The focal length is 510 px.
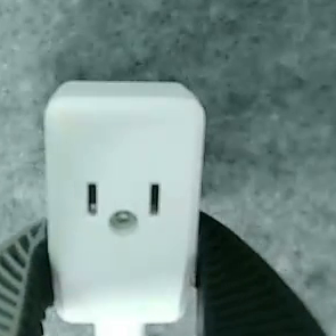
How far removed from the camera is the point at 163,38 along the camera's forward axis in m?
0.12

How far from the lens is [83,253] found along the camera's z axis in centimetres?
11.0

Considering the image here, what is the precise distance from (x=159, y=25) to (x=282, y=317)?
7.1 centimetres

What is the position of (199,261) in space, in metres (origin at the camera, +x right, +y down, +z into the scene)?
(0.007, 0.020, 0.113)

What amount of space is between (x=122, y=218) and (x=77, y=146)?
1.9cm

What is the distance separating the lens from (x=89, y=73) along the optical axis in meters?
0.13

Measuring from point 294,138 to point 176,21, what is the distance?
0.04 meters

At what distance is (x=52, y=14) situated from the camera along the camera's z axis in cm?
12.2

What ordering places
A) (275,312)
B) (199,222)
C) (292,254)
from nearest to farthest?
(275,312) < (199,222) < (292,254)

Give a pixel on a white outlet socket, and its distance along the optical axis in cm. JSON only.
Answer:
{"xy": [124, 201], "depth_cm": 10.6}

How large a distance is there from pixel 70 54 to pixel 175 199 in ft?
0.15

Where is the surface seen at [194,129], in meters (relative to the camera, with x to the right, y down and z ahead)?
(0.005, -0.008, 0.102)

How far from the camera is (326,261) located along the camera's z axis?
0.15m

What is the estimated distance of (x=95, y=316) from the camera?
0.12 m

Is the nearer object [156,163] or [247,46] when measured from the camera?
[156,163]

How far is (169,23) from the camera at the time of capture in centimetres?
12.4

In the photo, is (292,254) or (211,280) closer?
(211,280)

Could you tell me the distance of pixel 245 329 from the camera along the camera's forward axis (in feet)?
0.30
